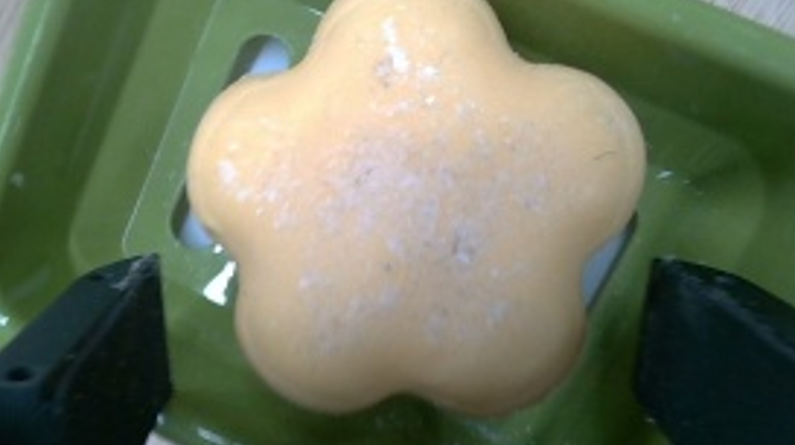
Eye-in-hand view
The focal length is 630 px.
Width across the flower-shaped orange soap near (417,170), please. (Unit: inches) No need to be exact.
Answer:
approx. 2 inches
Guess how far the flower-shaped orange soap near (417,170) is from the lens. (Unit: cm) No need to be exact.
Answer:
approx. 8 centimetres
